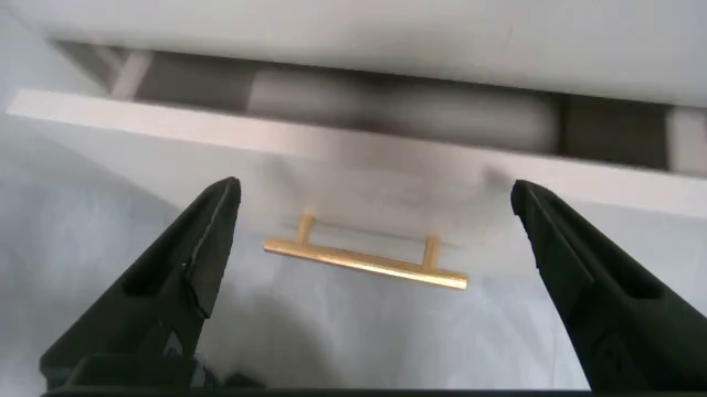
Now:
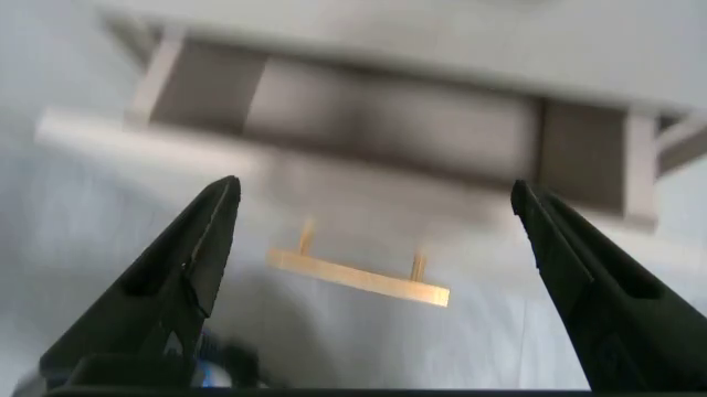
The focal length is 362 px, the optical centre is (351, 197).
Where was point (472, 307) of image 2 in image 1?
[494, 327]
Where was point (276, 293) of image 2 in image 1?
[285, 318]
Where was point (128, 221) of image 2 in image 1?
[135, 246]
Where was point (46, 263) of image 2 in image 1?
[56, 292]
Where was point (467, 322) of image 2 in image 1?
[490, 344]
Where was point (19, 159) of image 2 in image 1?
[30, 189]
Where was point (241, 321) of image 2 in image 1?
[250, 348]
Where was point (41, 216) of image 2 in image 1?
[51, 245]
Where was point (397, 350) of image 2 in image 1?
[414, 376]
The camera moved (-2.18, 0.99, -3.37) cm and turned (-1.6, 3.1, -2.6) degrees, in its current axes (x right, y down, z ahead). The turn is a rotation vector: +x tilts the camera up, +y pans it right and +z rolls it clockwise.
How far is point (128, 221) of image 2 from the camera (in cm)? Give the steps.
In image 1: (135, 246)
Lens distortion: small
With the camera's turn undone = (135, 246) rotated by (1.6, -3.1, 2.6) degrees = (106, 227)
Disparity in x = 106 - 128 = -22 px
Pixels from centre = 106 - 351 = -245 px
Depth = (focal length × move right - pixels from centre × move ahead) / disparity = (362 × (-2.18) - (-245) × (-3.37)) / (-22) = (-789.16 - 825.65) / (-22) = -1614.81 / (-22) = 73.4 cm
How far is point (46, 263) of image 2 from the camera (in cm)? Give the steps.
In image 1: (56, 292)
Lens distortion: small
With the camera's turn undone = (56, 292) rotated by (1.6, -3.1, 2.6) degrees = (20, 271)
Disparity in x = 20 - 46 = -26 px
Pixels from centre = 20 - 351 = -331 px
Depth = (focal length × move right - pixels from centre × move ahead) / disparity = (362 × (-2.18) - (-331) × (-3.37)) / (-26) = (-789.16 - 1115.47) / (-26) = -1904.63 / (-26) = 73.3 cm
